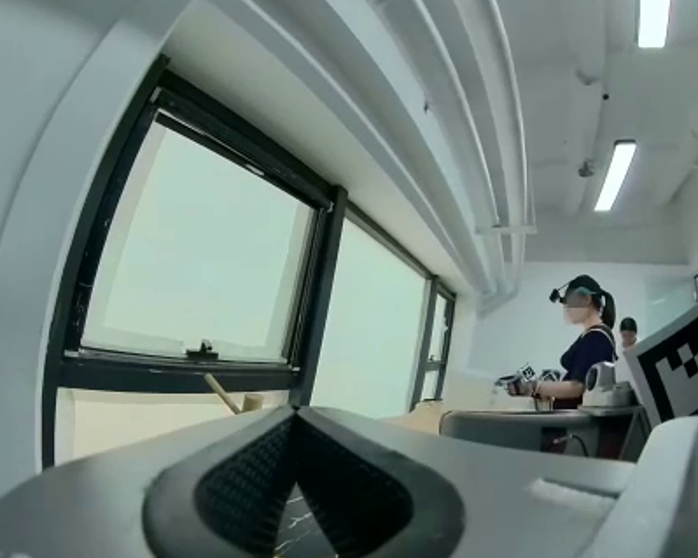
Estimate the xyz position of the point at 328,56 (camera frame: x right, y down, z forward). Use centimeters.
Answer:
(-4.0, -76.5, 75.3)

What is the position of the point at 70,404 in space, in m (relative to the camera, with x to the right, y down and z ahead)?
(-0.710, 0.346, 0.419)

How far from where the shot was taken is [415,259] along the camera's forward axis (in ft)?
7.286

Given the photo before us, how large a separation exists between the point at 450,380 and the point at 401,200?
1.033 meters

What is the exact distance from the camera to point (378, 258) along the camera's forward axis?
175.6 centimetres

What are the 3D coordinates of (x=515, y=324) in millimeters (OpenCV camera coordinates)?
(2497, 667, 3750)

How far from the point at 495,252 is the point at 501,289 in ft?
5.388

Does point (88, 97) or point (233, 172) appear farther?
point (233, 172)

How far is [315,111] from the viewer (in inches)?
29.95

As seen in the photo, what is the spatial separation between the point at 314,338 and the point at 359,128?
854 millimetres

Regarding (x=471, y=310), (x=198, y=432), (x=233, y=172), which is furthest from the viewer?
(x=471, y=310)

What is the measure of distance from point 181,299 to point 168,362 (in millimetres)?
205

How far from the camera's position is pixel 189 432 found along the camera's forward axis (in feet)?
0.237

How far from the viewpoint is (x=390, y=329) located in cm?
197.9

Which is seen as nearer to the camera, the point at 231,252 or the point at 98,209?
the point at 98,209

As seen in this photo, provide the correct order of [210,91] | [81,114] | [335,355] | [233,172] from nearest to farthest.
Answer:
[81,114], [210,91], [233,172], [335,355]

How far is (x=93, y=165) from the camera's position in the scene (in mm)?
264

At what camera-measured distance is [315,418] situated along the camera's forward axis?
95 mm

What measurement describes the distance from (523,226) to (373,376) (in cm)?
148.0

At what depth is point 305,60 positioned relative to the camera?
0.658m

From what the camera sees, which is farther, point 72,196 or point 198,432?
point 72,196

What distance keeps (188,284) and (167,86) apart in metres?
0.636

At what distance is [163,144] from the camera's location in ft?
2.088
